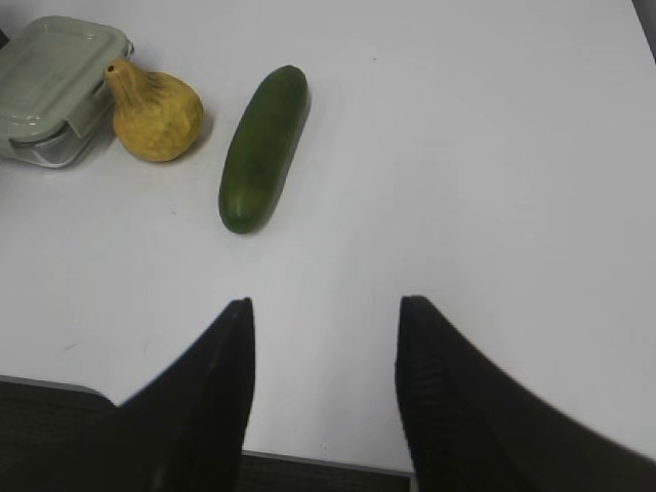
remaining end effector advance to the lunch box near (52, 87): 31.1 centimetres
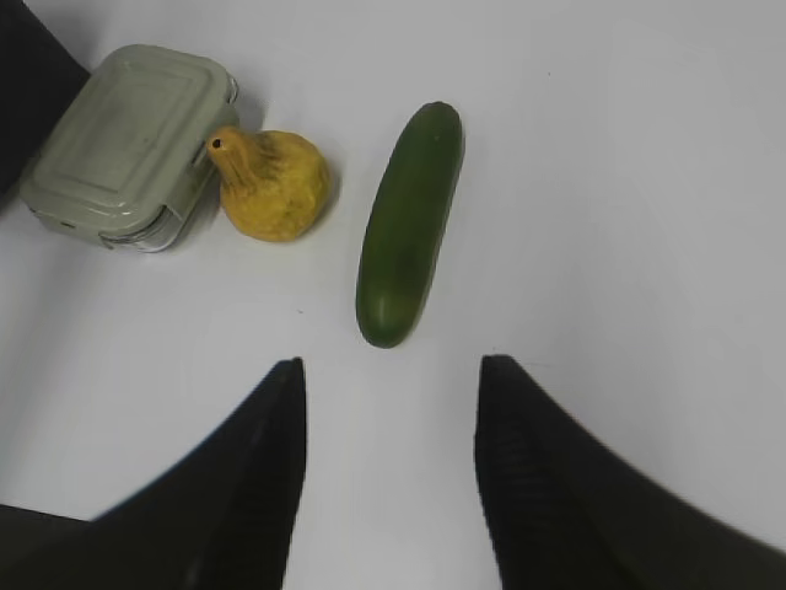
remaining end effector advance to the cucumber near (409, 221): 24.7 centimetres
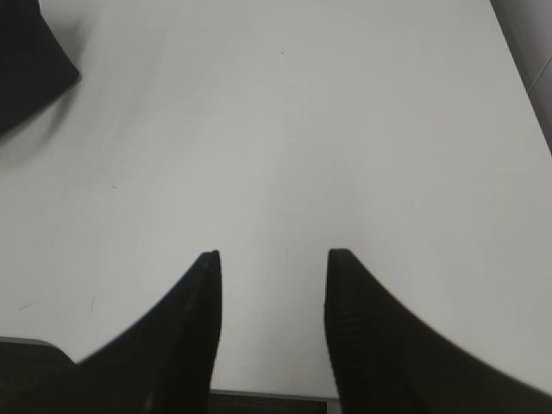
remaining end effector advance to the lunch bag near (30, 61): 32.9 centimetres
